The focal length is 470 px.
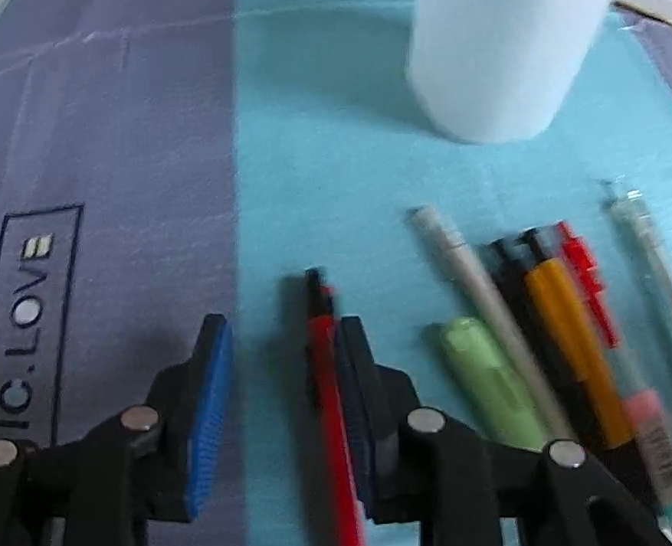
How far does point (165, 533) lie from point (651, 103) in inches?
11.69

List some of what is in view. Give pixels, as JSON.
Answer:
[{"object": "red pen", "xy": [337, 448]}]

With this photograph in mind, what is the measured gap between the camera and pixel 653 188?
18.4cm

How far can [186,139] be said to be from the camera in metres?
0.181

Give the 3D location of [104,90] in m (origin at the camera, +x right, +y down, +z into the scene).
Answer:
(-0.109, -0.085, 0.191)

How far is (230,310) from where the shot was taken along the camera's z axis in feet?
0.500

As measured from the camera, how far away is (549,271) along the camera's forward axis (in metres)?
0.146

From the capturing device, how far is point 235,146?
0.181 meters

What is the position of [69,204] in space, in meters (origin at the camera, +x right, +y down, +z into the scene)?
(-0.106, -0.025, 0.165)

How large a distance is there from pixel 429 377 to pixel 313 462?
0.147 feet

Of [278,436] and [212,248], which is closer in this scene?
[278,436]

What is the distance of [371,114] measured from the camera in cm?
19.1

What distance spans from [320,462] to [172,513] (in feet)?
0.230

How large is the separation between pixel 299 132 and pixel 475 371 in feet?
0.377

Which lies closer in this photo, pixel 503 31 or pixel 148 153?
pixel 503 31

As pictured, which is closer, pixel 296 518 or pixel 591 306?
pixel 296 518

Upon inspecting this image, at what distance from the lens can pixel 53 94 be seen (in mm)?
190

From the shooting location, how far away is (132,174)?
17.2 centimetres
